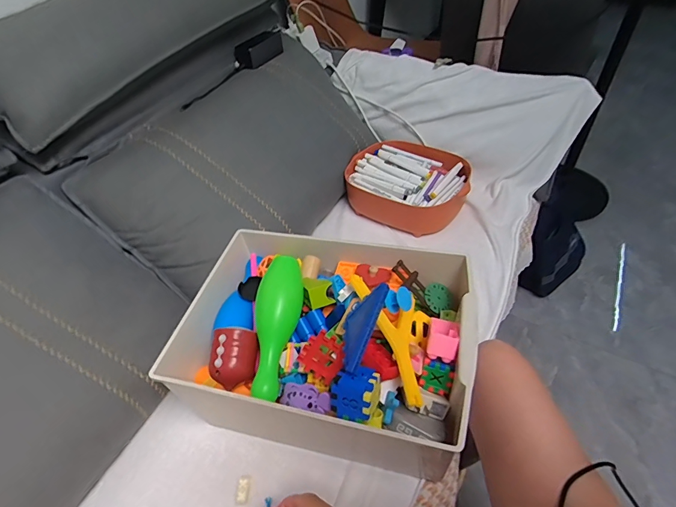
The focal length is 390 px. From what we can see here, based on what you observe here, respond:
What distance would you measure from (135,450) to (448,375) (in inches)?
19.43

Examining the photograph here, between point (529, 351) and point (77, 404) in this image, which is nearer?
point (77, 404)

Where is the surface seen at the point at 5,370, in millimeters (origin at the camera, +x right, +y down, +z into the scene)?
(-490, 174, 583)

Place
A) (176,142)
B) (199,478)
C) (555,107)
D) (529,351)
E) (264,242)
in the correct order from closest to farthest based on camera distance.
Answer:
(199,478), (264,242), (176,142), (555,107), (529,351)

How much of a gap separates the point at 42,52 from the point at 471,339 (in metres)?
0.783

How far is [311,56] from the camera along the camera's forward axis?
1082 mm

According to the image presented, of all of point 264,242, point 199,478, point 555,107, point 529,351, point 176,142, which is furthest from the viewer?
point 529,351

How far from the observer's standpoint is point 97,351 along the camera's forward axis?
59.3 cm

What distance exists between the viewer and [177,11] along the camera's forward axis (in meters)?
0.817

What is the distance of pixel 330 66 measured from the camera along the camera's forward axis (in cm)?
111.1

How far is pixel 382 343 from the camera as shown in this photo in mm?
550

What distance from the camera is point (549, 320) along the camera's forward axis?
1.122 metres

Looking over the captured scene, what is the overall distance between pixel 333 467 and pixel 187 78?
32.29 inches

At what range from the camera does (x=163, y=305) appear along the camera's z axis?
0.719 m

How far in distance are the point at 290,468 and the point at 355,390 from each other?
0.657 ft

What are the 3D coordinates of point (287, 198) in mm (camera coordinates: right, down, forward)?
(-113, -124, 888)

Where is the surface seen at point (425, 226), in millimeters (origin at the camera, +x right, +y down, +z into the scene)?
(191, -58, 862)

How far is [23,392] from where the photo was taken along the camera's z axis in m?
0.581

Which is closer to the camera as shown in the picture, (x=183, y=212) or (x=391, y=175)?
(x=183, y=212)

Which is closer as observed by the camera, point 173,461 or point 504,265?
point 173,461

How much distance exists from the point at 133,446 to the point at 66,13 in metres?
0.716

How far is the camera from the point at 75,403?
603 mm

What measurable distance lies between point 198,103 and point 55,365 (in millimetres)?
571
